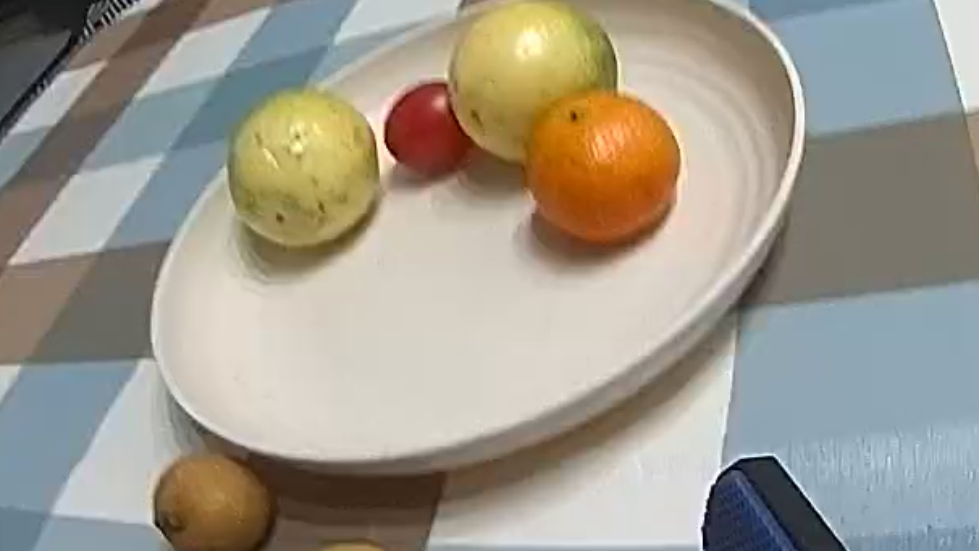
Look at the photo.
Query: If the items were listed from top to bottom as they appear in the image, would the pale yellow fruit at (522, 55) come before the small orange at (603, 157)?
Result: Yes.
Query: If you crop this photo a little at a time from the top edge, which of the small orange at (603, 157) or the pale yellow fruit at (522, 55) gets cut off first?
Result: The pale yellow fruit.
